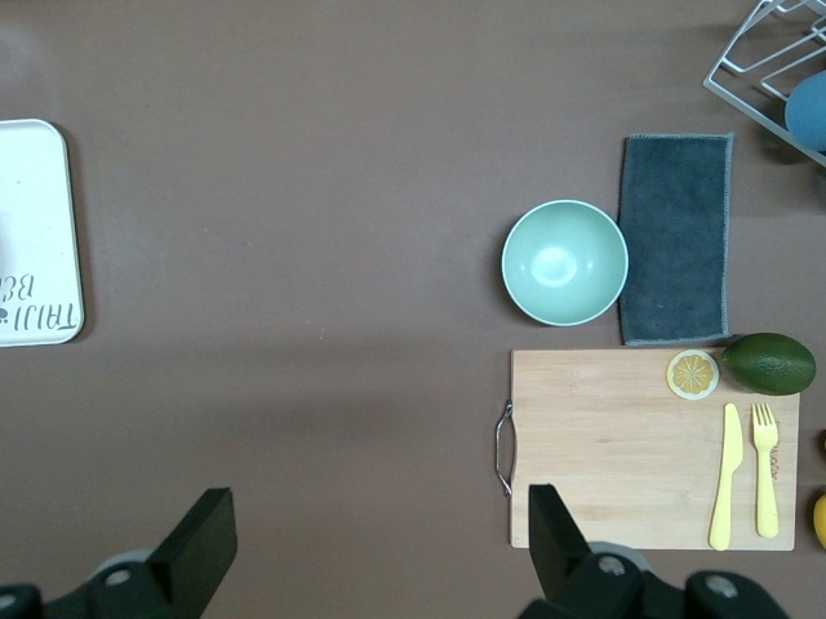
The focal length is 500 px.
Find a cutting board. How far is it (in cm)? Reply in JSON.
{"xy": [629, 451], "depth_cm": 57.9}
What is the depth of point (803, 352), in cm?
51.4
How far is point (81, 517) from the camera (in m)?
0.61
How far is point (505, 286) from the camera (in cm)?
58.3
